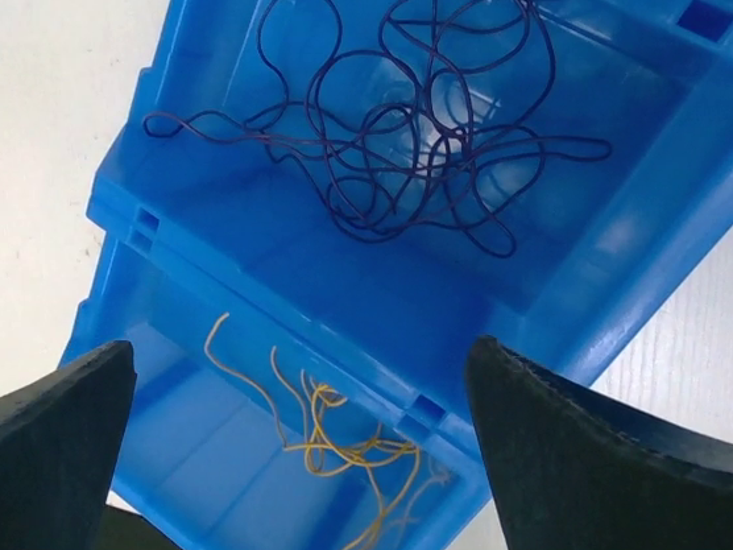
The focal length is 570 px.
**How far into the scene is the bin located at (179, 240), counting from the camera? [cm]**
23.0

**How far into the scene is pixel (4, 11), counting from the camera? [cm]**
36.0

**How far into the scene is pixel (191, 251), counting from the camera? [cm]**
23.0

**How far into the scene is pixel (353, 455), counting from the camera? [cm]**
34.3

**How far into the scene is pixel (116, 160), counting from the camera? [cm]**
25.3

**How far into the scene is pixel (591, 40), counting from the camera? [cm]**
25.4

